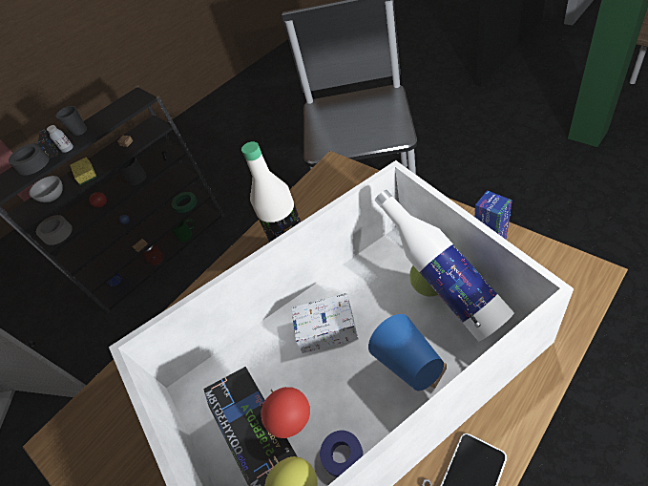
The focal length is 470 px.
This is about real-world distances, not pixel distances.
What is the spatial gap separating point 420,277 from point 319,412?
0.968 ft

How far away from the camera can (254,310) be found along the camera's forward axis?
91.4cm

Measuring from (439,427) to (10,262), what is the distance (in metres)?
2.54

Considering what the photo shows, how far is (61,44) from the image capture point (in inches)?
95.23

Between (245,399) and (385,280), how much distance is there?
0.36 metres

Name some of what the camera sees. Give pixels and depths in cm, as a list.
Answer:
- box (247, 433): 69.6 cm
- bottle (448, 271): 77.0 cm

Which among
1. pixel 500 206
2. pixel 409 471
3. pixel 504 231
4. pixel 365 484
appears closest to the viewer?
pixel 365 484

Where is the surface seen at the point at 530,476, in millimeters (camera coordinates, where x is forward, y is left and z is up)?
(1408, -625, -709)

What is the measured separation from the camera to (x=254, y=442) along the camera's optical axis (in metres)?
0.69

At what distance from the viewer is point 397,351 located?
732 millimetres

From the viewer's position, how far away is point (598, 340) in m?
1.62

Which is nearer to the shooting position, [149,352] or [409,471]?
[409,471]

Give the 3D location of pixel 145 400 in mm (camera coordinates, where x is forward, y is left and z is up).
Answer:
(724, 267, -236)

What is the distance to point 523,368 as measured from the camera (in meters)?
0.78

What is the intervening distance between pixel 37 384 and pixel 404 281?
1.61 meters

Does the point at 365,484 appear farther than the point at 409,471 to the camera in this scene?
No

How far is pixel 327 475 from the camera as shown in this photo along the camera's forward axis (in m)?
0.74

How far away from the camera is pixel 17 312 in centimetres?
226.5
